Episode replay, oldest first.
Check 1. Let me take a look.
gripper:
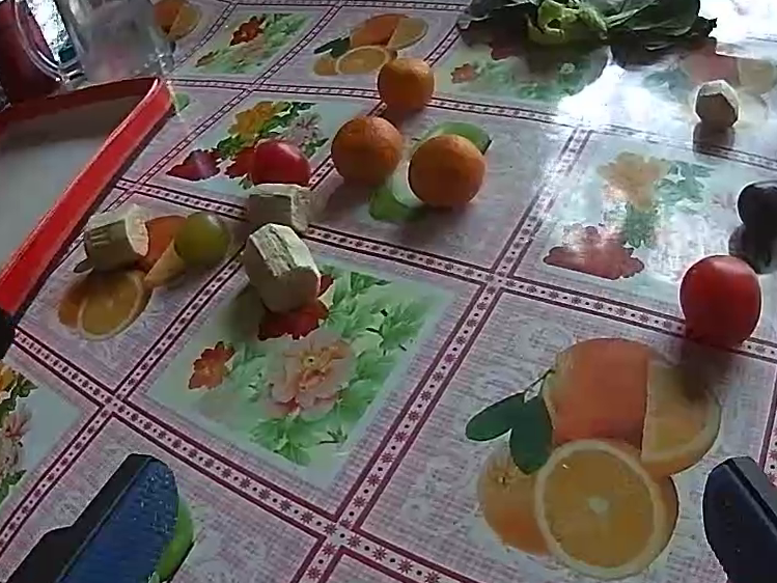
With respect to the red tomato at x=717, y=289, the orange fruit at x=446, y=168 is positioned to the left in the frame.
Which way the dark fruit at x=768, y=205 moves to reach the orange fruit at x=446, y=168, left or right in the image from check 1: left.
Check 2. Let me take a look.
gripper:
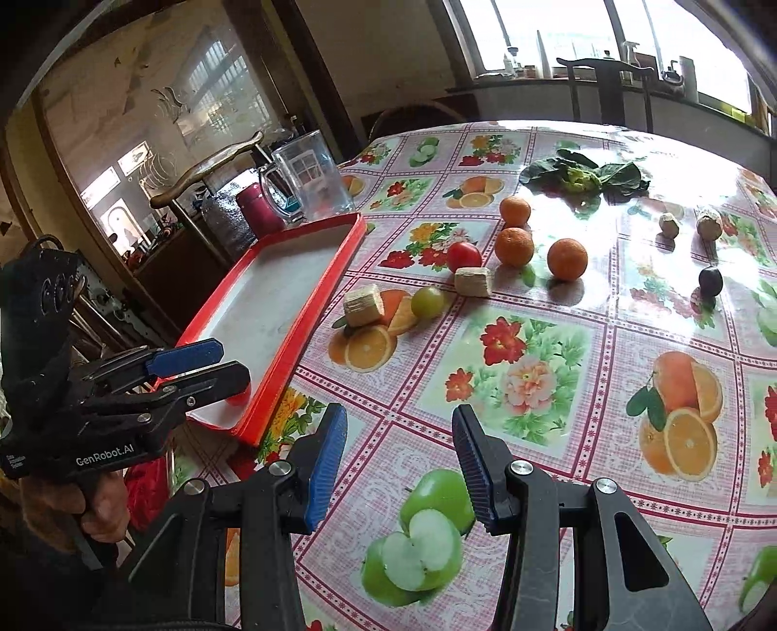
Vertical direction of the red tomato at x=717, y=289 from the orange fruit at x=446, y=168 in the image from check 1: down
